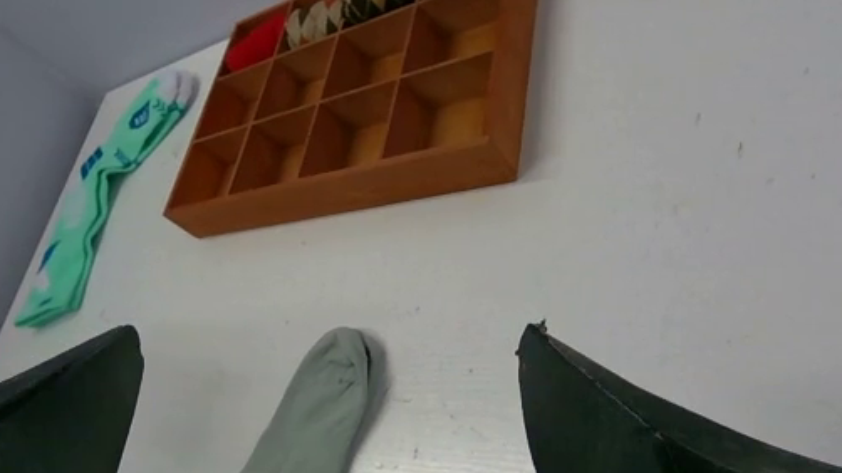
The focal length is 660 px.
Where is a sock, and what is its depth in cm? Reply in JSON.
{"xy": [153, 114], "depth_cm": 83.1}
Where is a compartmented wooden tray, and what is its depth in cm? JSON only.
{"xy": [395, 109], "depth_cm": 51.7}
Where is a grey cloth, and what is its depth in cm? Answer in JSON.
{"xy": [294, 470], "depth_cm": 46.0}
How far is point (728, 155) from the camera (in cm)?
38.7
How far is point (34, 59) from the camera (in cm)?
98.2
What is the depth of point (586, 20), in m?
0.501
